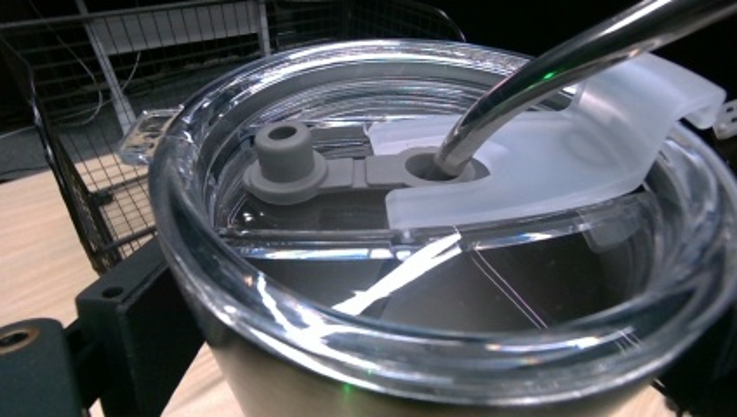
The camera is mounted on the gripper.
depth check: the point at (186, 395) vs the point at (46, 275), which is farther
Tell me briefly.
The point at (46, 275) is deeper.

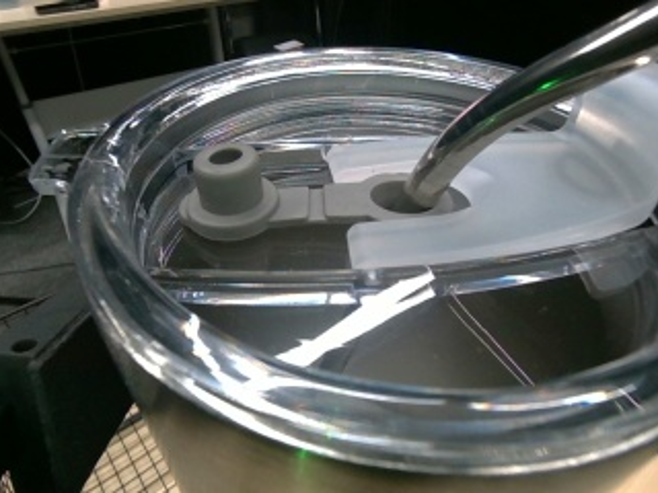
depth check: the point at (21, 70) vs the point at (103, 461), which is farther
Tell me briefly.
The point at (21, 70) is deeper.

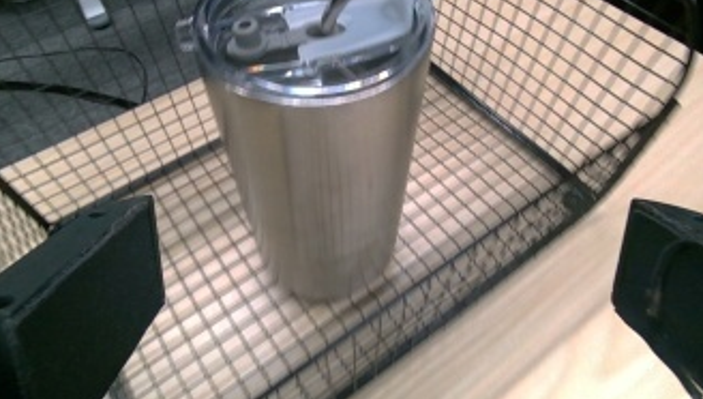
depth check: the point at (95, 5) vs the point at (562, 97), which is farther
Tell me briefly.
The point at (95, 5) is deeper.

